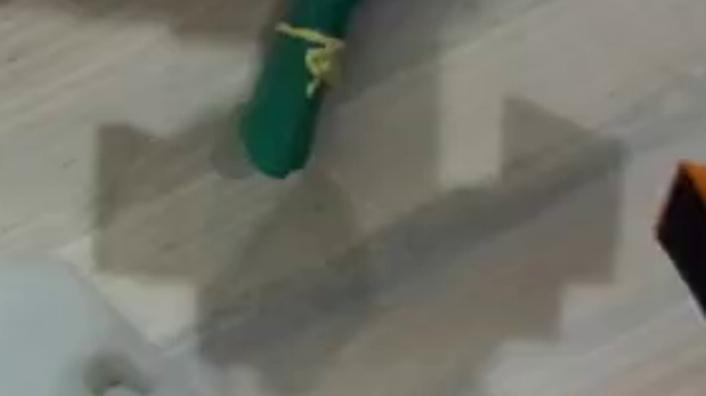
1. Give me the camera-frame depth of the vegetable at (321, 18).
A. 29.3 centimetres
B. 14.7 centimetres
A
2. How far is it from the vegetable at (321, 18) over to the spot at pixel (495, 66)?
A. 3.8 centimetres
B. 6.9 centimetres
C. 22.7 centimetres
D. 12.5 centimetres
B
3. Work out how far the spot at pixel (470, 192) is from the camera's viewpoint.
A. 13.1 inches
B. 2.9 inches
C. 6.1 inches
A
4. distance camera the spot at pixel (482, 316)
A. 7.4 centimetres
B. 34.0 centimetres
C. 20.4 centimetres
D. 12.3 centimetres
B
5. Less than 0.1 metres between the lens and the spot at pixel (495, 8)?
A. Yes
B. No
B
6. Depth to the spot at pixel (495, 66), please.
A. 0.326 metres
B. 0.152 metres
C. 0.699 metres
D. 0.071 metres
A
